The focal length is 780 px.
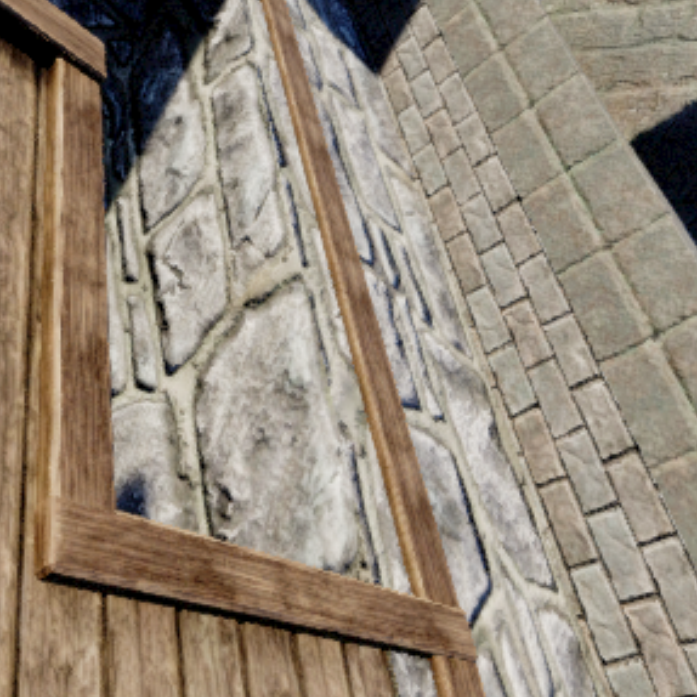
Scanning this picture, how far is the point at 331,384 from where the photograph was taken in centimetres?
260

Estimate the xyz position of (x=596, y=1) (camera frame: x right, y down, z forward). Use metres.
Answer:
(1.38, -2.01, 4.85)

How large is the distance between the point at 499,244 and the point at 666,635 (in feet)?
6.59

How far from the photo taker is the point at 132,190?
3843 millimetres

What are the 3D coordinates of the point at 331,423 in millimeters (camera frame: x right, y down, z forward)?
(-71, 242, 2515)

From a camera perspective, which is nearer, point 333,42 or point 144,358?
point 144,358

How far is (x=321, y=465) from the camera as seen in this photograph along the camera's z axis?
248cm

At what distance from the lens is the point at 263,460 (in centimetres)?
263

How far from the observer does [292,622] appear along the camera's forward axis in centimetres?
176

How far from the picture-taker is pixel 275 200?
3.10 m

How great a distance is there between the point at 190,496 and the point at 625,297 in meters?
2.18

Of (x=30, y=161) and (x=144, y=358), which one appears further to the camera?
(x=144, y=358)

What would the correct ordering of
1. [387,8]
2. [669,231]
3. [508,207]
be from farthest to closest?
[387,8] > [508,207] > [669,231]

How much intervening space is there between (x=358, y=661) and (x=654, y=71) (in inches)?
145

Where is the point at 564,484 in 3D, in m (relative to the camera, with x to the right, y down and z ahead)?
(0.90, 0.60, 3.60)

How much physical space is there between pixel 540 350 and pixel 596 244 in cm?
57

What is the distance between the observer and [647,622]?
322cm

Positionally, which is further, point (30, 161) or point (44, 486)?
point (30, 161)

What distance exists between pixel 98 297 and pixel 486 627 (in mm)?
1718

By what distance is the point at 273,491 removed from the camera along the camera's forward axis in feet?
8.38

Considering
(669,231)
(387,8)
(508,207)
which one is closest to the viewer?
(669,231)

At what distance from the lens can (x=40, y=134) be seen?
6.39 feet

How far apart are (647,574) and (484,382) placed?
1.09 meters
